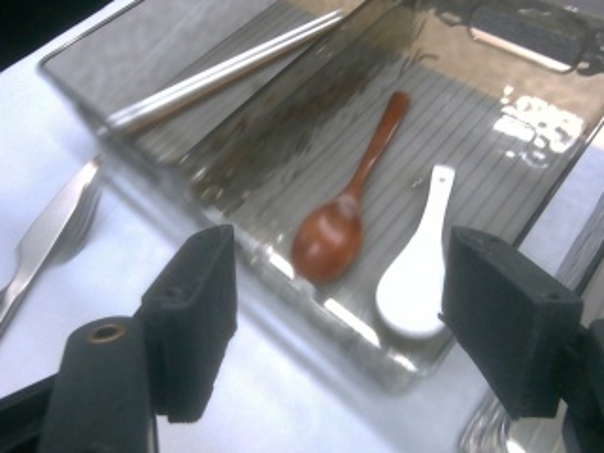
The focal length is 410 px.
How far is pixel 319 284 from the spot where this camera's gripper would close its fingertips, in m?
0.156

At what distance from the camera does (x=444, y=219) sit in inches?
11.06

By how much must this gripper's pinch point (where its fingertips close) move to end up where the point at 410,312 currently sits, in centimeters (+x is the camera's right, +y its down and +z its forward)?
(5.1, 3.9, 11.6)

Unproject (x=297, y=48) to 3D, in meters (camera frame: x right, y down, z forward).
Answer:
(-0.004, -0.166, 0.382)

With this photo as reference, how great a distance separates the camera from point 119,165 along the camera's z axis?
0.332 m

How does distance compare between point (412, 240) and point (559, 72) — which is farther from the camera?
point (559, 72)

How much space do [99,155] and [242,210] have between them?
0.129 m

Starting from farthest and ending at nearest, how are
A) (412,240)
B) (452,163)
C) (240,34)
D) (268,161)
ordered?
1. (240,34)
2. (452,163)
3. (268,161)
4. (412,240)

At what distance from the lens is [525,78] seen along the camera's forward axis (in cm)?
32.1

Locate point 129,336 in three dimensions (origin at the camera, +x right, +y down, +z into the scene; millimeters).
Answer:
(-27, 17, 65)

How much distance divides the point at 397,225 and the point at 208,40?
25.7 centimetres

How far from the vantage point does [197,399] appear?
2.84 inches

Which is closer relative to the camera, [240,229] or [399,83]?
[240,229]

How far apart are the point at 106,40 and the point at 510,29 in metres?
0.308

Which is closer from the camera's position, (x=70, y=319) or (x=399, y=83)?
(x=70, y=319)

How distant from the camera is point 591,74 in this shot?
287 millimetres

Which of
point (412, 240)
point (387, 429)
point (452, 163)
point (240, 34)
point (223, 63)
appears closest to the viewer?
point (387, 429)

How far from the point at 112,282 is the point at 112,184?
0.086 meters

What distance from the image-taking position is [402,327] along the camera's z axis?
22.3 centimetres

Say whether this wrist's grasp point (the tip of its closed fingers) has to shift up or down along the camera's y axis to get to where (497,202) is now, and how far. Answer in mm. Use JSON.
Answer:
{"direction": "up", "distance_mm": 25}

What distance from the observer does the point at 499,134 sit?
12.32 inches

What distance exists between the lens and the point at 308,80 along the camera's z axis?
0.885 feet

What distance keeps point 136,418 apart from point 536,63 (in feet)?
1.172

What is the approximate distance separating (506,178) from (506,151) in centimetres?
2.5

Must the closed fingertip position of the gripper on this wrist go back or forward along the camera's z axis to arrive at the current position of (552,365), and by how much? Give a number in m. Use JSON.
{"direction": "back", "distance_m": 0.042}

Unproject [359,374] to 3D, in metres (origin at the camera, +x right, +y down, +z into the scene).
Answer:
(0.034, 0.086, 0.238)

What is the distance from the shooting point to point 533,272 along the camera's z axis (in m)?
0.077
